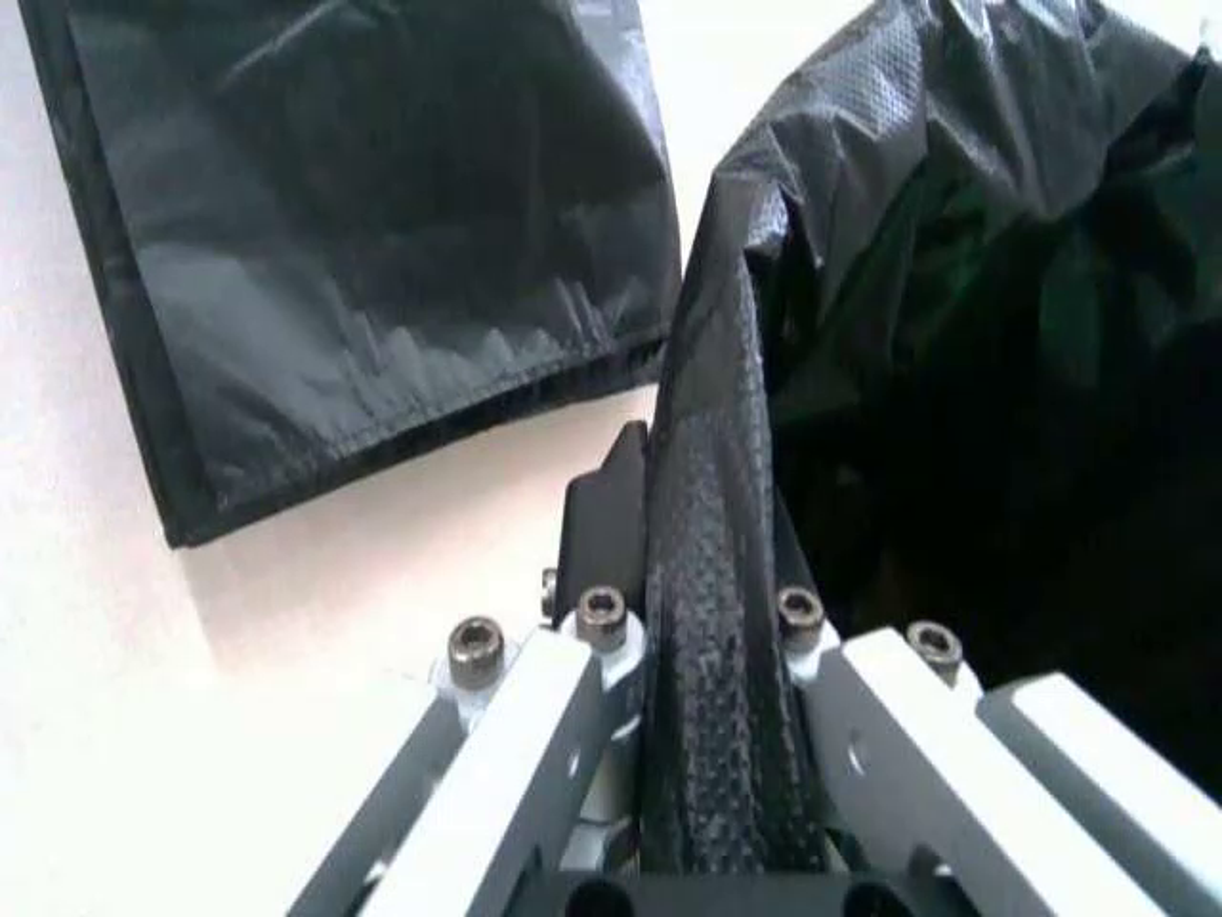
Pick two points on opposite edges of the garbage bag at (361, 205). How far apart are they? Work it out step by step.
Actual span ~ 30.0 cm
Edge pixels: (95, 275), (660, 128)
Apparent span = sqrt((660 - 95)**2 + (275 - 128)**2) = 584 px
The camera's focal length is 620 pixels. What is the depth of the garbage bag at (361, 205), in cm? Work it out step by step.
Depth = focal length * actual span / apparent span = 620 * 30.0 / 584 = 31.8 cm
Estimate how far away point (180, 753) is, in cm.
29.3
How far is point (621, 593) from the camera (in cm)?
9.5
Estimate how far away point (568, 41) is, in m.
0.347
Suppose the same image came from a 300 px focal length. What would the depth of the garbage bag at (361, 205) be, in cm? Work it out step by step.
Depth = focal length * actual span / apparent span = 300 * 30.0 / 584 = 15.4 cm
